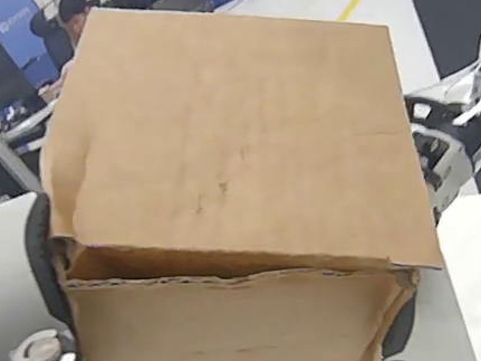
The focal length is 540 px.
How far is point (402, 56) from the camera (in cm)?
300.2
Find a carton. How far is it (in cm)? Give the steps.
Location: (242, 212)
Endpoints: (50, 212), (431, 215)
Size in pixels = sqrt((431 - 50)**2 + (215 - 212)**2) = 381 px
Real size ~ 7.6 cm
Depth = focal length * real size / size in pixels = 540 * 7.6 / 381 = 10.8 cm
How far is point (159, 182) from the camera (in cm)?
10.9
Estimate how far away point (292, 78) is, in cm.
12.7
